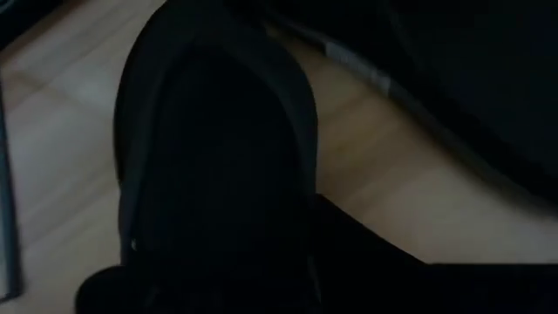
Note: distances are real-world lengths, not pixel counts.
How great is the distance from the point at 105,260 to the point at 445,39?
21.9 centimetres

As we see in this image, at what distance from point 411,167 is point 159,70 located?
147 mm

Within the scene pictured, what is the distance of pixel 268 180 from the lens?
0.13m

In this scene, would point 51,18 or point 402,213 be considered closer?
point 402,213

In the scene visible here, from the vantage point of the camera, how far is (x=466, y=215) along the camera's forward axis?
12.8 centimetres

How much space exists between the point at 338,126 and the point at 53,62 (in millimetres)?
225

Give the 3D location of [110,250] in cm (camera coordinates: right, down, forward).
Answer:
(-10.2, 5.4, 16.7)

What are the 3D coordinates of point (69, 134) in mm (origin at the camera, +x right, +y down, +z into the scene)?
(-148, -17, 196)

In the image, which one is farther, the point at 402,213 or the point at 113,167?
the point at 113,167

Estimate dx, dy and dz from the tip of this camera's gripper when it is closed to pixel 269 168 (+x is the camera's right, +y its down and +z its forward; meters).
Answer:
(-0.015, -0.015, 0.023)

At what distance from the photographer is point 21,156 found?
201mm

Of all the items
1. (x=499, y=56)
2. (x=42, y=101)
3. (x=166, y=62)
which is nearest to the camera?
(x=499, y=56)

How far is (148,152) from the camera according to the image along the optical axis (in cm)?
14.7

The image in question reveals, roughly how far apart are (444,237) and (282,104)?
97 millimetres

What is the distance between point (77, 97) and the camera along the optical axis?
0.664 ft

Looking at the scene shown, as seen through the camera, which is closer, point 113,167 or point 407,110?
point 407,110

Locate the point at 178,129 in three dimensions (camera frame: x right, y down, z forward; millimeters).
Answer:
(-54, -16, 148)

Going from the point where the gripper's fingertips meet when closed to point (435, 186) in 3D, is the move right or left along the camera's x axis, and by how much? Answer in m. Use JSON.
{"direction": "right", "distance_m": 0.064}

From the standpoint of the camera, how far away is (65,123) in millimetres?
199

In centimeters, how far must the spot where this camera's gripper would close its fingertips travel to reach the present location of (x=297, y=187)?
1.7

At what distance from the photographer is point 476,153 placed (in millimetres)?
122

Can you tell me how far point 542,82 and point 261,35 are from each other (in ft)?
0.43

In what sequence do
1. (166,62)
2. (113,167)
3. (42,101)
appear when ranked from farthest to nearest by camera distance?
(42,101), (113,167), (166,62)

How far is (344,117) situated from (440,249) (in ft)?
0.26

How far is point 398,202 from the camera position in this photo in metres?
0.14

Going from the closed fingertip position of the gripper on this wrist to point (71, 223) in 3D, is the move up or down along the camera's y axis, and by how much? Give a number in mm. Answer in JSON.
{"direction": "down", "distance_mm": 22}

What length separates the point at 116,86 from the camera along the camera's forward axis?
19.6 centimetres
